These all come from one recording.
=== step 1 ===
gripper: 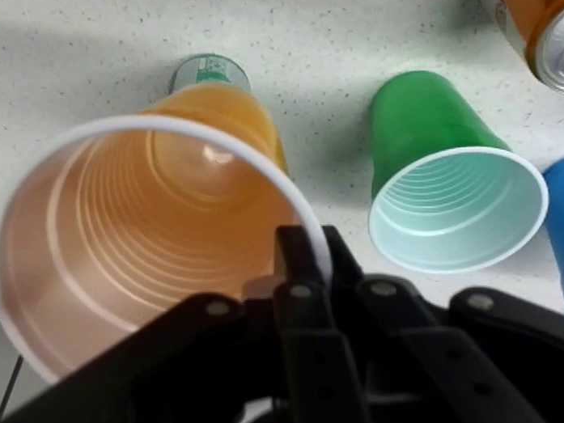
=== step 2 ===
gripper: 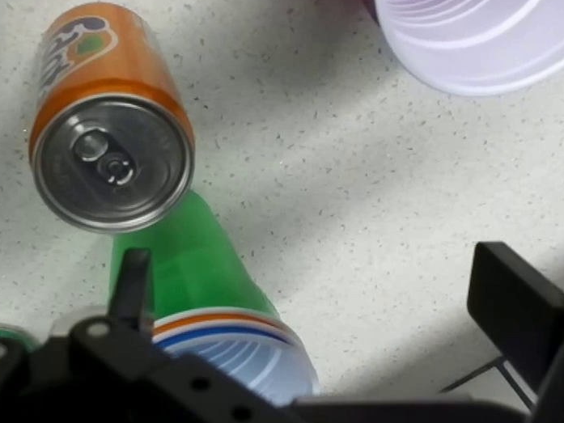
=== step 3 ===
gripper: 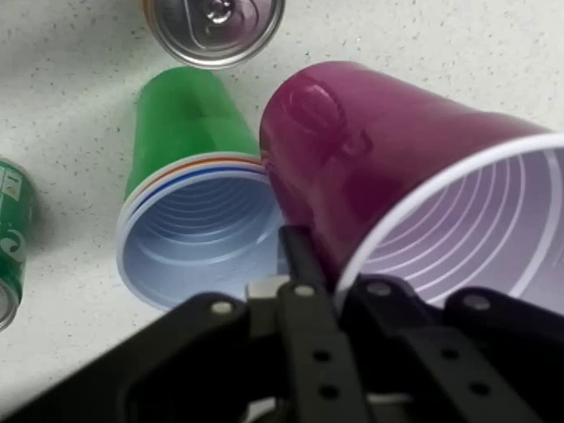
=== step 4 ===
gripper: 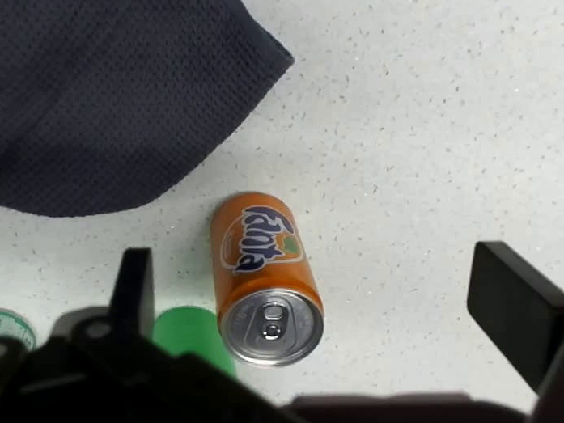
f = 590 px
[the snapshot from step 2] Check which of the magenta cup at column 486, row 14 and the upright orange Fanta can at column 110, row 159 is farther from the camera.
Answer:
the magenta cup
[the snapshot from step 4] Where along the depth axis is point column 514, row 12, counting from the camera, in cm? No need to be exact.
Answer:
35 centimetres
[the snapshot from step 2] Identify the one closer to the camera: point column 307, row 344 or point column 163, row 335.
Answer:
point column 163, row 335
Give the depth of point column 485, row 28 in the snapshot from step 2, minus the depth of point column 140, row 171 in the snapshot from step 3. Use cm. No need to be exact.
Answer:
-6 centimetres
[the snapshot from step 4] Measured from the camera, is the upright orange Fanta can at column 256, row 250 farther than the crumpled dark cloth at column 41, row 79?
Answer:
yes
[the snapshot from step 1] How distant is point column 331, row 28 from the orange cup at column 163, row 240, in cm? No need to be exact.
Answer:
23 centimetres
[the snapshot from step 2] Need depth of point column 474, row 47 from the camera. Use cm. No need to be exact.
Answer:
21 centimetres
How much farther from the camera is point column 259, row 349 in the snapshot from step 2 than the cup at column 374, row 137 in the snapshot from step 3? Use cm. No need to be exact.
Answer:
8 centimetres
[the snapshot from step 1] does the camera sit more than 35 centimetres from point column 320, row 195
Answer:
yes
